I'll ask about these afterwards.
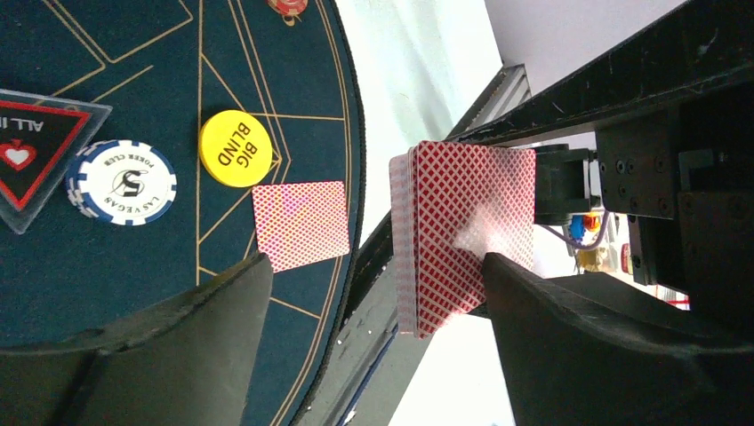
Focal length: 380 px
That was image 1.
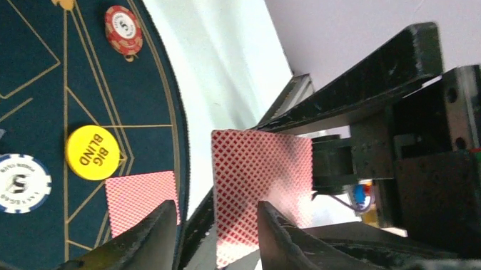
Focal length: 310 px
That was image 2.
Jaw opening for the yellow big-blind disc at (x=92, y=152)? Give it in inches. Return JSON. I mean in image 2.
{"answer_in": 2.0}
